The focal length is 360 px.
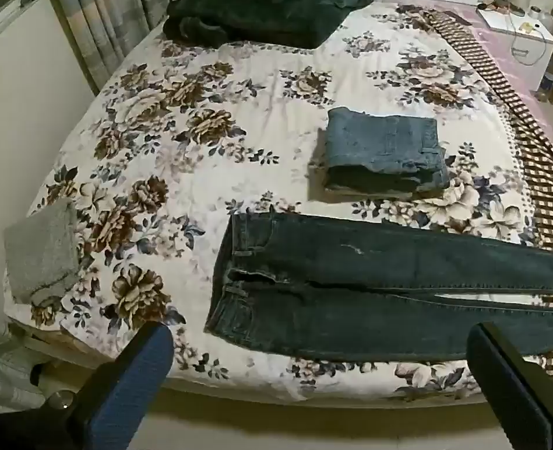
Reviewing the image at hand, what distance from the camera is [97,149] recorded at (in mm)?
1084

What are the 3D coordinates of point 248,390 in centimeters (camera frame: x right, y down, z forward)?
(-6.8, 35.9, 72.4)

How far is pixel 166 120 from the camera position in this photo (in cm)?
111.2

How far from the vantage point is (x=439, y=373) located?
64.6 cm

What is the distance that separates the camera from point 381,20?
138.6cm

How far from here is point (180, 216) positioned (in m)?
0.903

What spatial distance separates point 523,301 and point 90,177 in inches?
49.27

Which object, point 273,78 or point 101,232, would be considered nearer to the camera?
point 101,232

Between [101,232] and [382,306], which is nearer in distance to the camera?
[382,306]

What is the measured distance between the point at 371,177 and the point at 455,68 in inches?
28.73

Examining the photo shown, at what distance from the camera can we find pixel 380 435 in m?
0.937

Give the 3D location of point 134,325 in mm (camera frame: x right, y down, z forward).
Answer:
(-342, 238, 785)

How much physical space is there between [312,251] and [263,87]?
646 mm

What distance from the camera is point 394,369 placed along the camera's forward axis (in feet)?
2.199

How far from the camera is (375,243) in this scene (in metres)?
0.793

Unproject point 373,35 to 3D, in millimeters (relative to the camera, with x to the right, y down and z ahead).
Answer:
(387, -795, 1308)

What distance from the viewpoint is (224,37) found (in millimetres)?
1317

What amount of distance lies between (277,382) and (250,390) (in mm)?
74

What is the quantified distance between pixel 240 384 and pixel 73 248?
1.866 feet

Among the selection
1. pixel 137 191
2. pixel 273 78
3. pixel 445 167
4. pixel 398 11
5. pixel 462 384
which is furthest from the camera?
pixel 398 11

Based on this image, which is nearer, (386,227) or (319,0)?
(386,227)

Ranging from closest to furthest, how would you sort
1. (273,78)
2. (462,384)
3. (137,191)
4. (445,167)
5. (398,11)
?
(462,384), (445,167), (137,191), (273,78), (398,11)

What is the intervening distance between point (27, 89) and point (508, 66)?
197.0 centimetres
